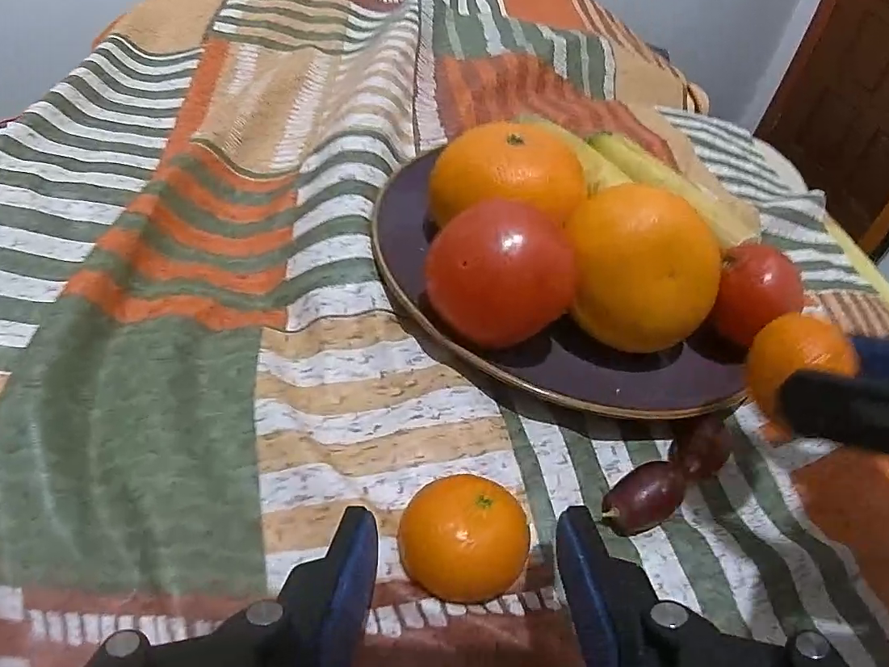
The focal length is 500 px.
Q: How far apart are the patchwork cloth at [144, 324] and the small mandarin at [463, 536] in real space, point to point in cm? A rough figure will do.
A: 14 centimeters
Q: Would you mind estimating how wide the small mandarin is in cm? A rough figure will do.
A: 3 centimeters
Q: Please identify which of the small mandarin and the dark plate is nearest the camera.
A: The small mandarin
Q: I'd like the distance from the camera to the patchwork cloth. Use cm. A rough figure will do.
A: 15 centimeters
